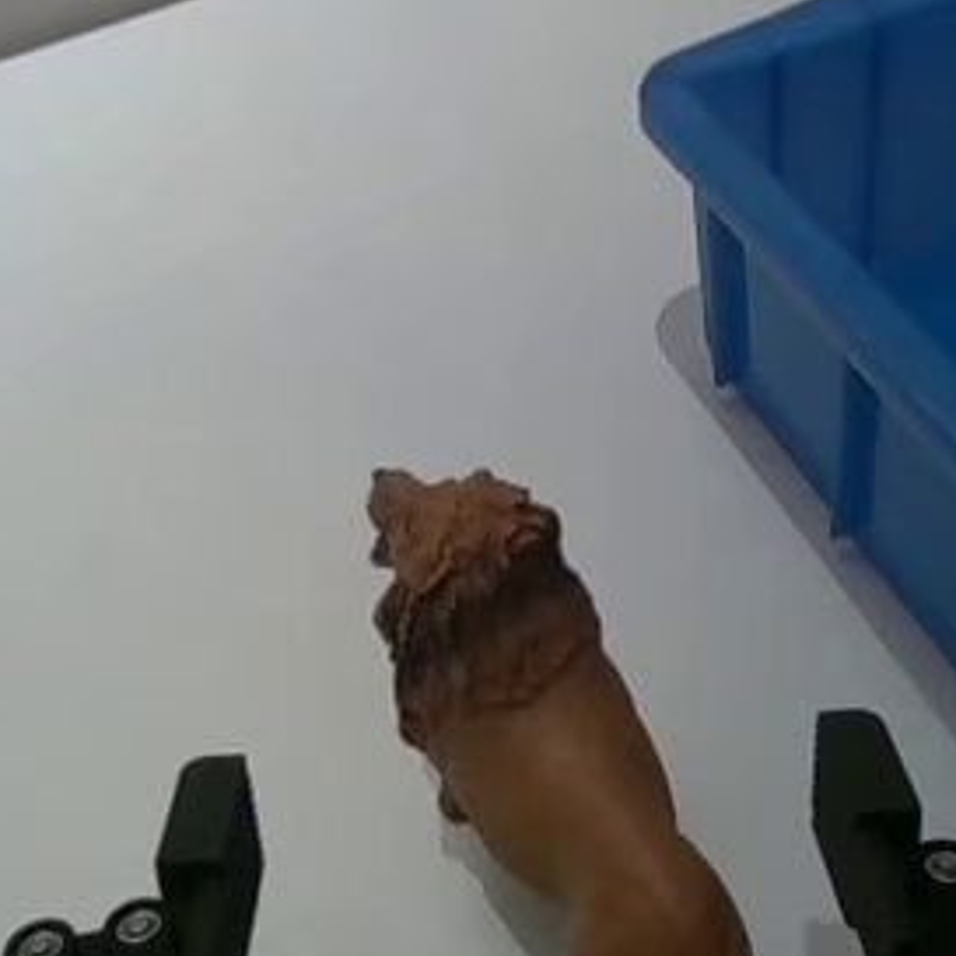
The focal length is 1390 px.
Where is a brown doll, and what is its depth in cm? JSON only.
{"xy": [509, 688], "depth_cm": 18.7}
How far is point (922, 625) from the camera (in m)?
0.249
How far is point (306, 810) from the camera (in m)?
0.243
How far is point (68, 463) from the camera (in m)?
0.309
